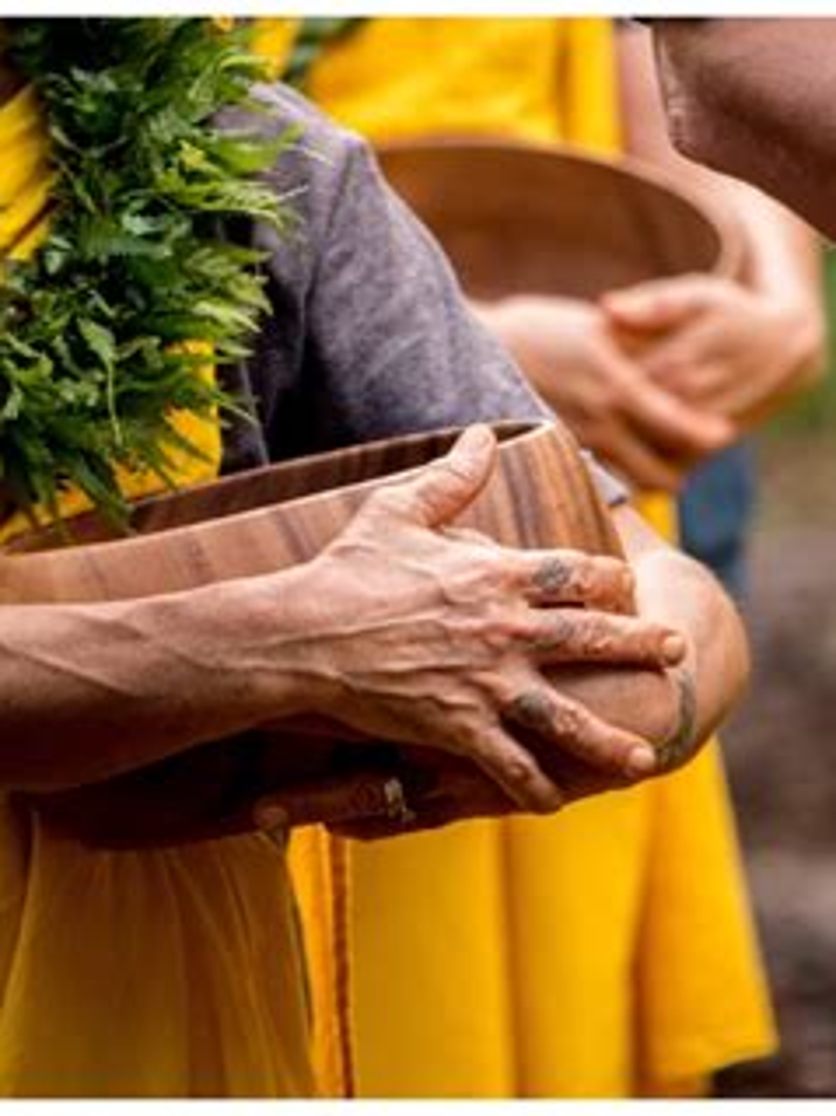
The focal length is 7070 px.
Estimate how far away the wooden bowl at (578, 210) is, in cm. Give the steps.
Endpoints: (378, 149), (735, 258)
Physical span: about 40.9 cm
Apparent span = sqrt((735 - 378)^2 + (258 - 149)^2) = 373 px
Depth = focal length * physical span / apparent span = 7070 * 40.9 / 373 = 775.2 cm
